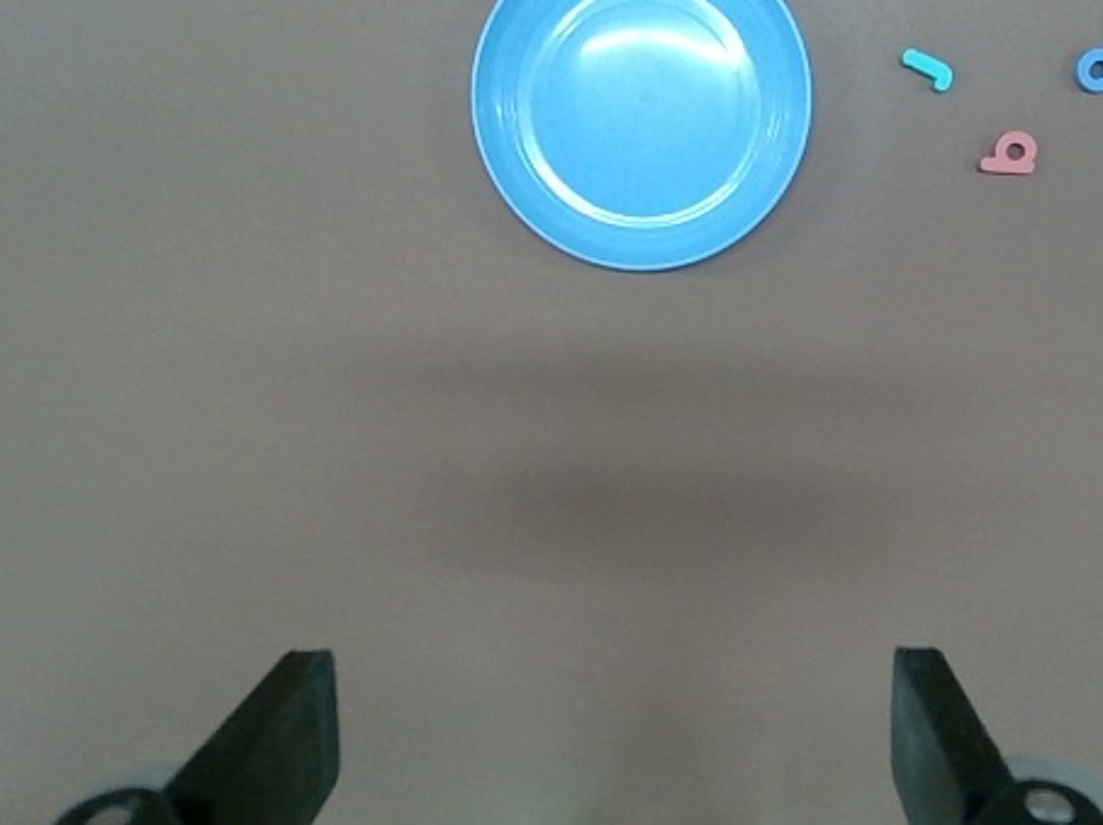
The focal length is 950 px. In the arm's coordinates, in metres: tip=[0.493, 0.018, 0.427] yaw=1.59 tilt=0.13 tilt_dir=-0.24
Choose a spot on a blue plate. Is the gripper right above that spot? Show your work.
Blue plate: at (641, 96)
Where the gripper would land: (683, 266)
Error right in the image ≈ -0.024 m
Error up in the image ≈ 0.100 m
Image right, in the arm's axes = (cos(yaw), sin(yaw)) = (cos(1.59), sin(1.59)) = (-0.019, 1.000)
Image up, in the arm's axes = (-sin(yaw), cos(yaw)) = (-1.000, -0.019)
Move = error right × image right + error up × image up = -0.024 × (-0.019, 1.000) + 0.100 × (-1.000, -0.019) = (-0.100, -0.026) m
Goal = tip + move = (0.493, 0.018) + (-0.100, -0.026) = (0.393, -0.008) m
Distance to move = √((-0.100)² + (-0.026)²) = 0.103 m
Lined up (within 0.02 m)? 0.103 ≥ 0.02, so no
